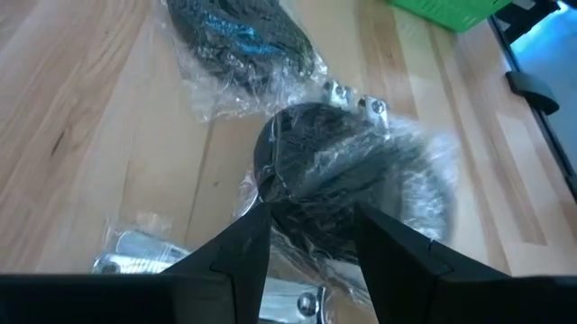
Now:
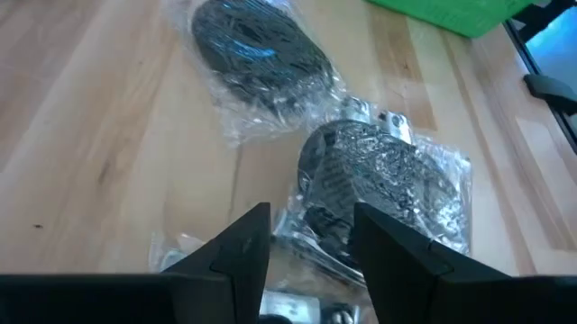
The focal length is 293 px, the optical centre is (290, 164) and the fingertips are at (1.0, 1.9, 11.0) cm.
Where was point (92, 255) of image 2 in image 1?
[38, 228]
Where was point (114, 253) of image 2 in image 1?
[63, 228]
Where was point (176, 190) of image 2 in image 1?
[139, 163]
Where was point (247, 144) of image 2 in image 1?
[218, 120]
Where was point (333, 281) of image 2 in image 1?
[301, 266]
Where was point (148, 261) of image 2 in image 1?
[101, 239]
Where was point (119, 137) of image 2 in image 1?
[78, 106]
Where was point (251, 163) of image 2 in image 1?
[222, 140]
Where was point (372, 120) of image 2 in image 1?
[352, 105]
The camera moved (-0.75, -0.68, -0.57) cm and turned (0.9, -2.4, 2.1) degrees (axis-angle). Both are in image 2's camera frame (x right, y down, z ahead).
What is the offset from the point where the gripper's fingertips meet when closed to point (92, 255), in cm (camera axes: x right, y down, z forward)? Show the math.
Same point in image 1: (38, 228)
Lens distortion: small
With the camera's turn undone = (38, 228) rotated by (-0.9, 2.4, -2.1) degrees = (60, 239)
Parallax in x = 60 - 92 = -32 px
Pixels from centre = 60 - 290 = -230 px
Depth = (focal length × move right - pixels from centre × move ahead) / parallax = (293 × (-0.75) - (-230) × (-0.57)) / (-32) = (-219.75 - 131.1) / (-32) = -350.85 / (-32) = 11.0 cm
Right of the camera = (x - centre x) × depth / focal length = (92 - 290) × 11.0 / 293 = -7.4 cm
Down from the camera = (y - centre y) × depth / focal length = (255 - 164) × 11.0 / 293 = 3.4 cm
From the fingertips = (right, down, depth) - fingertips = (-7.4, 3.4, 11.0) - (1.0, 1.9, 11.0) = (-8.4, 1.5, 0.0) cm
Between the fingers? no
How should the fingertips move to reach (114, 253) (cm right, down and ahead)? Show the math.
Same point in image 1: (63, 228)
Lens distortion: small
With the camera's turn undone = (63, 228) rotated by (-0.9, 2.4, -2.1) degrees = (84, 239)
Parallax in x = 84 - 114 = -30 px
Pixels from centre = 84 - 290 = -206 px
Depth = (focal length × move right - pixels from centre × move ahead) / parallax = (293 × (-0.75) - (-206) × (-0.57)) / (-30) = (-219.75 - 117.42) / (-30) = -337.17 / (-30) = 11.2 cm
Right of the camera = (x - centre x) × depth / focal length = (114 - 290) × 11.2 / 293 = -6.7 cm
Down from the camera = (y - centre y) × depth / focal length = (253 - 164) × 11.2 / 293 = 3.4 cm
From the fingertips = (right, down, depth) - fingertips = (-6.7, 3.4, 11.2) - (1.0, 1.9, 11.0) = (-7.7, 1.5, 0.2) cm
Between the fingers? no
